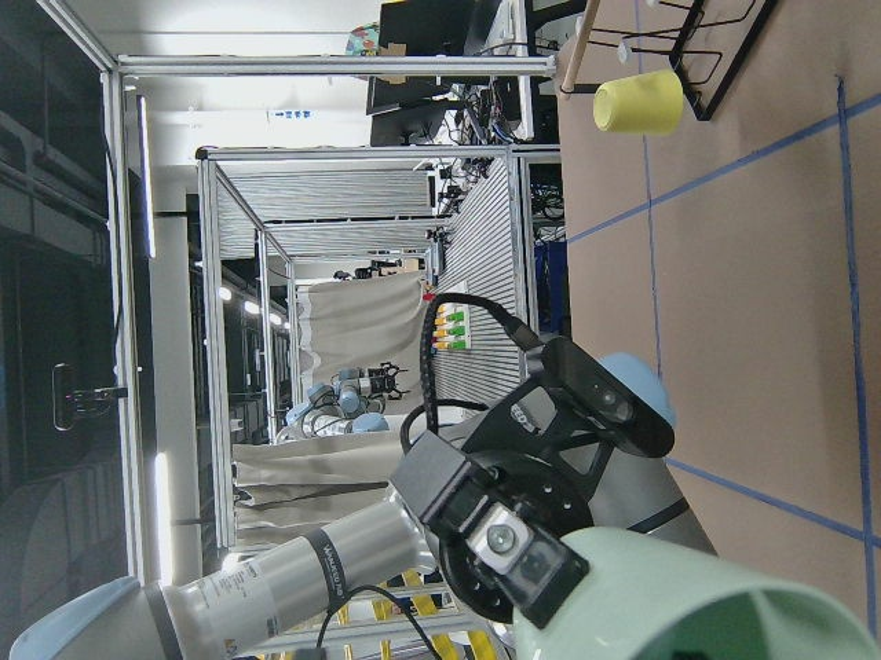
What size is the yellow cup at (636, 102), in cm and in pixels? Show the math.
Actual size ≈ 10.0 cm
Edges: (593, 102), (682, 102)
Size in pixels = 682 − 593 = 89 px
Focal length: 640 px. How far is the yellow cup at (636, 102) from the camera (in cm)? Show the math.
Distance = focal length × actual size ÷ size in pixels = 640 × 10.0 ÷ 89 = 71.9 cm
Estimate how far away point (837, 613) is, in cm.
19.2
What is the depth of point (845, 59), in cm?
58.7
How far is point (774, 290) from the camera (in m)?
0.711
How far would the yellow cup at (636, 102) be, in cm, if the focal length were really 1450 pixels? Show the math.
Distance = focal length × actual size ÷ size in pixels = 1450 × 10.0 ÷ 89 = 162.9 cm
